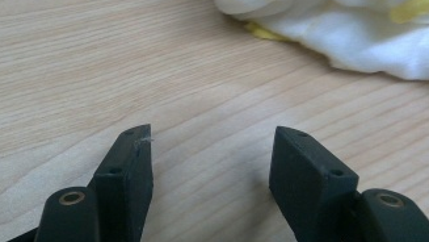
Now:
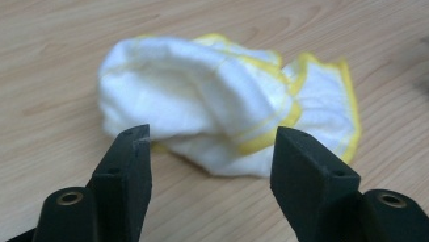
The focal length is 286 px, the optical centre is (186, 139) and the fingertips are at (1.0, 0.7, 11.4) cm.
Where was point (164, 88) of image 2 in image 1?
out of view
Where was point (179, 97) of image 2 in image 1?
out of view
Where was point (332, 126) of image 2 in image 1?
out of view
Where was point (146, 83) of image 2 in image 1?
out of view
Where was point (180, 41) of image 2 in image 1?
out of view
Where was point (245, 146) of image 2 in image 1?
[403, 7]
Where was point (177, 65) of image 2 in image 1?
out of view
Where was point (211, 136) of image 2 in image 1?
[348, 8]
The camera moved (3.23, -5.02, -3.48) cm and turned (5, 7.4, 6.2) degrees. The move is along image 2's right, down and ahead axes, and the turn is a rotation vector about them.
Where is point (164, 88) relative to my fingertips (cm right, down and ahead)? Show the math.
In image 1: out of view, so can't triangulate
Estimated depth ≈ 15.6 cm
Right of the camera = (x − centre x) × depth / focal length = (164 − 186) × 15.6 / 286 = -1.2 cm
Down from the camera = (y − centre y) × depth / focal length = (88 − 139) × 15.6 / 286 = -2.8 cm
From the fingertips = (right, down, depth) − fingertips = (-1.2, -2.8, 15.6) − (1.0, 0.7, 11.4) = (-2.2, -3.5, 4.2) cm
Between the fingers? no
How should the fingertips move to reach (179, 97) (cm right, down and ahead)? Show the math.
In image 1: out of view, so can't triangulate
Estimated depth ≈ 15.8 cm
Right of the camera = (x − centre x) × depth / focal length = (179 − 186) × 15.8 / 286 = -0.4 cm
Down from the camera = (y − centre y) × depth / focal length = (97 − 139) × 15.8 / 286 = -2.3 cm
From the fingertips = (right, down, depth) − fingertips = (-0.4, -2.3, 15.8) − (1.0, 0.7, 11.4) = (-1.4, -3.0, 4.4) cm
Between the fingers? no
